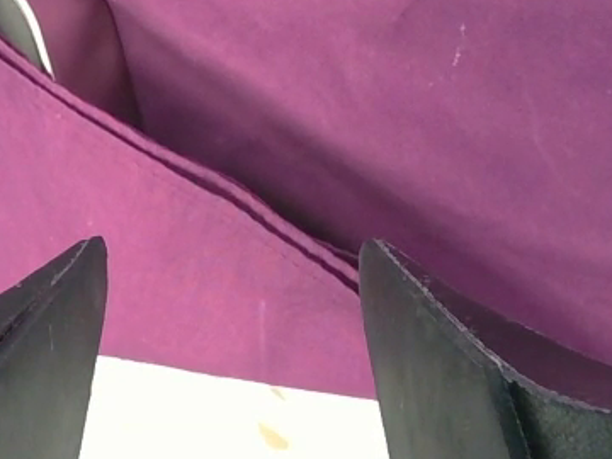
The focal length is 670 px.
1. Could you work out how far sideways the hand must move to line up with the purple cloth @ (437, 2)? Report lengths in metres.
0.061 m to the right
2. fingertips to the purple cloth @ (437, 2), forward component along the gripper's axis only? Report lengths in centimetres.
approximately 8.5 cm
